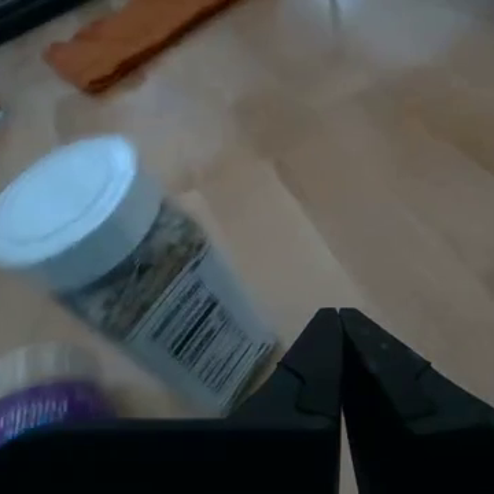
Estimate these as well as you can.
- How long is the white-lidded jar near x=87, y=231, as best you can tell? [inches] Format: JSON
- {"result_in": 4.4}
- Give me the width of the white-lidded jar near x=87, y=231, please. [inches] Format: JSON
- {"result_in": 1.6}
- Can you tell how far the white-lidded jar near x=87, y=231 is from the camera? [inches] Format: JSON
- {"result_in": 4.1}
